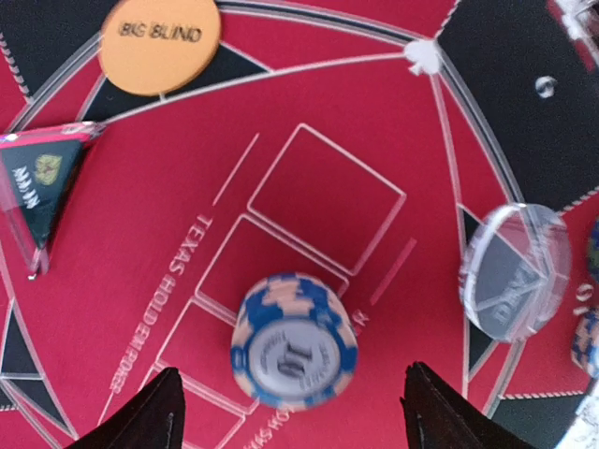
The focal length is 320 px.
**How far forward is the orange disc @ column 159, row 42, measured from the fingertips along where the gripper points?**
~58 mm

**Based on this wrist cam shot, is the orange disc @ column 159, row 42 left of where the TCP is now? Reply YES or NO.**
YES

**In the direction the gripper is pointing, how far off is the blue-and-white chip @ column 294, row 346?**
~6 mm

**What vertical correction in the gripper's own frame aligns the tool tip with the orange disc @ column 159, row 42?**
up by 103 mm

